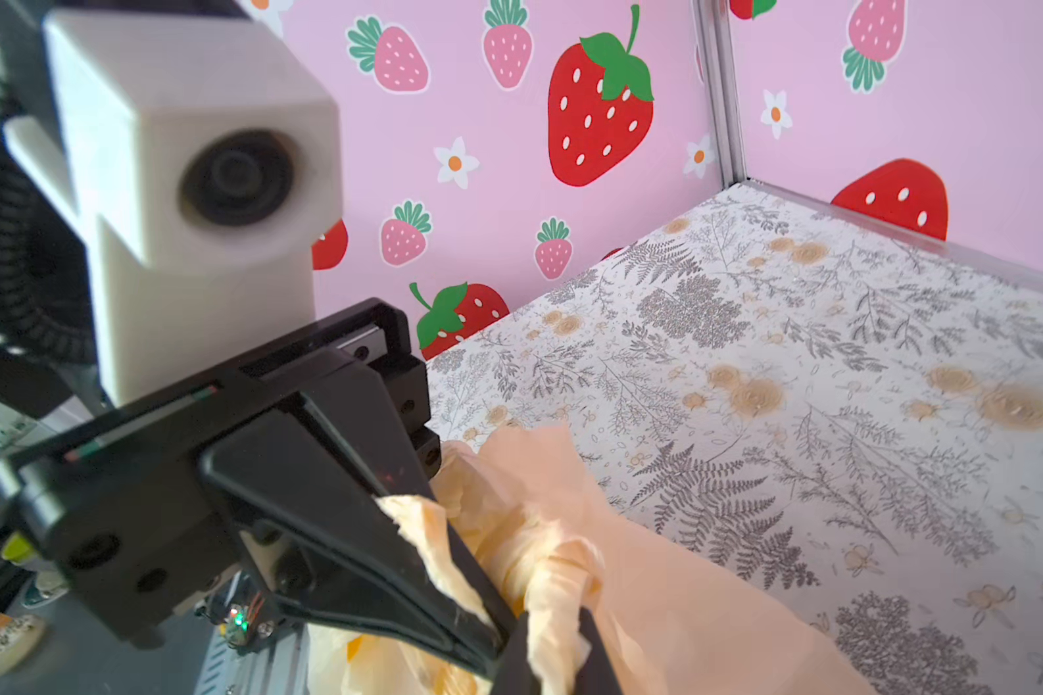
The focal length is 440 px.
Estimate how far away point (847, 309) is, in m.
0.440
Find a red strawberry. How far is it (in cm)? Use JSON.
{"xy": [598, 86], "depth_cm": 64.2}
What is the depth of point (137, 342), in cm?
10.1
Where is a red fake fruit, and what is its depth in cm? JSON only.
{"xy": [467, 308], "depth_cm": 75.5}
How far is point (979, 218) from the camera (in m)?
0.431
